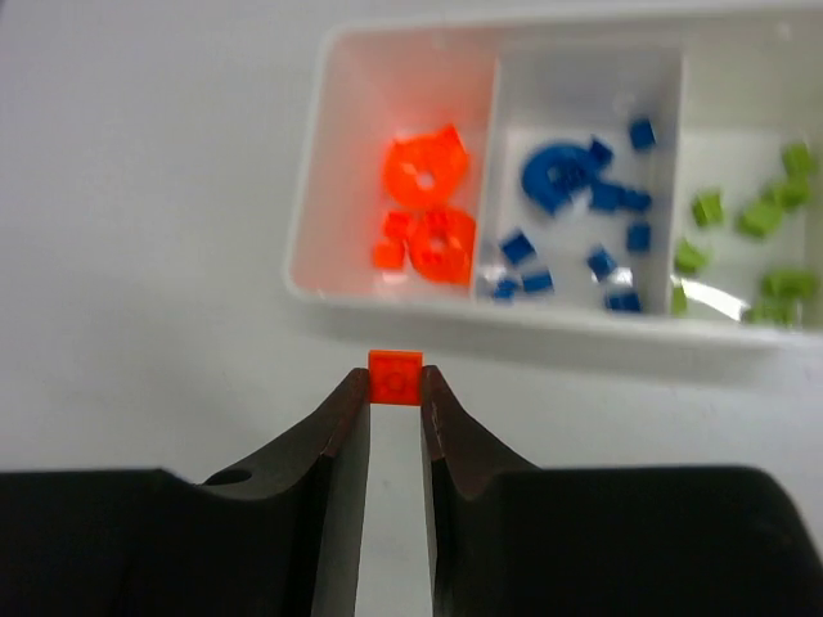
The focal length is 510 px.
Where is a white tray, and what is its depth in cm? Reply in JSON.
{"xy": [727, 84], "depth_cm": 24.7}
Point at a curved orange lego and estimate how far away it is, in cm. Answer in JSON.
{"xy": [427, 166], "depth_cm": 31.3}
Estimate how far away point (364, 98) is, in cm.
28.9
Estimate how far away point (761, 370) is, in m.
0.265
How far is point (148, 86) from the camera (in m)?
0.408
